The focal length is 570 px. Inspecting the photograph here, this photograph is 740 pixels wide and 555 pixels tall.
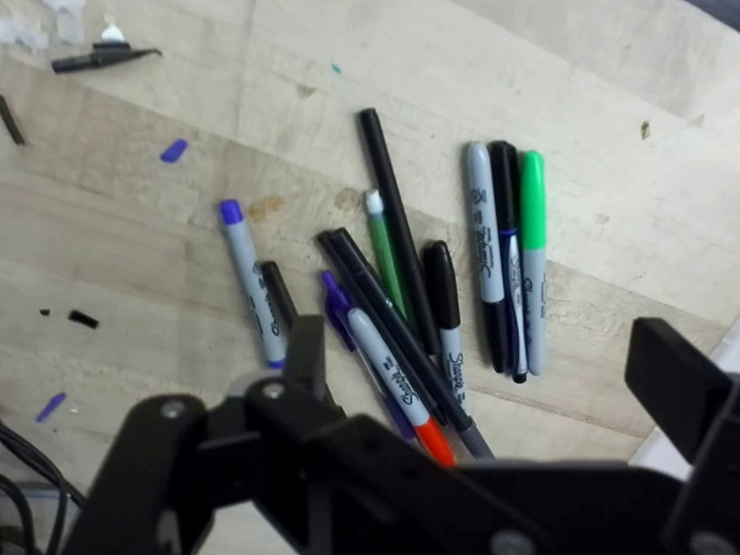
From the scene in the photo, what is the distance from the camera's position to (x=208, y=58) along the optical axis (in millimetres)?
241

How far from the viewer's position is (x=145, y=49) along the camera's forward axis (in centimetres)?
23.6

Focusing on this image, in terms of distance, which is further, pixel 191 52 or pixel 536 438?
pixel 536 438

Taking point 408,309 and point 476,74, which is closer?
point 476,74

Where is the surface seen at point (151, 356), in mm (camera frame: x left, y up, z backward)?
(116, -42, -300)

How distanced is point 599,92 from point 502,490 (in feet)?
0.782

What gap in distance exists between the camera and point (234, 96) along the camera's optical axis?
249 mm

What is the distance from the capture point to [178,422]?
10.1 cm

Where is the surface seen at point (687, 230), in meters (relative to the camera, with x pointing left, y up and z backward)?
(-0.176, 0.026, -0.313)

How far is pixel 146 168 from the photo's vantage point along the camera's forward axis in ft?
0.845

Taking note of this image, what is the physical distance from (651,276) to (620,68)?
12.1 cm

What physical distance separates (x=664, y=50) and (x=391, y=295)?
0.175 m

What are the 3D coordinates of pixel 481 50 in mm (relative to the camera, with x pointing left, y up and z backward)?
(-50, 102, -255)

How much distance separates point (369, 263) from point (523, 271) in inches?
3.31

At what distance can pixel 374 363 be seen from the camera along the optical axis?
0.985 feet

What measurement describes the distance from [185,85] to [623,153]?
21.4 cm

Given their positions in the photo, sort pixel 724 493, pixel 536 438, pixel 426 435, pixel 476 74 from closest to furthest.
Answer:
pixel 724 493
pixel 476 74
pixel 426 435
pixel 536 438

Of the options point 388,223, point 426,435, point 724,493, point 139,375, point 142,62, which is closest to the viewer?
point 724,493

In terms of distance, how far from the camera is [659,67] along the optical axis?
0.270 meters

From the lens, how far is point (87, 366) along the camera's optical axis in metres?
0.298

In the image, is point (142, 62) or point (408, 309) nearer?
point (142, 62)

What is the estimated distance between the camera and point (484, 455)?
0.335m

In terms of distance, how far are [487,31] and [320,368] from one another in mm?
188
